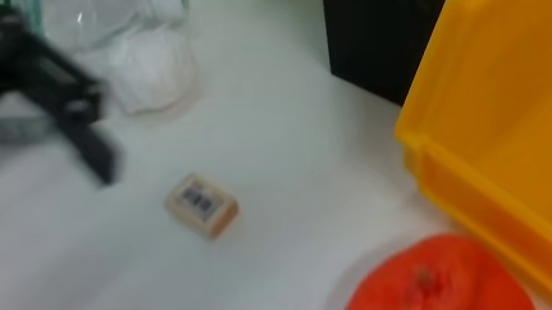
If the image is revealed gradually from the bottom up, which of the small white crumpled paper ball at pixel (154, 71) or the tiny beige eraser at pixel (202, 204) appears last?
The small white crumpled paper ball
If objects were handed over in order from the top of the image to the bottom, which of the tiny beige eraser at pixel (202, 204) or the small white crumpled paper ball at pixel (154, 71) would be handed over last?
The tiny beige eraser
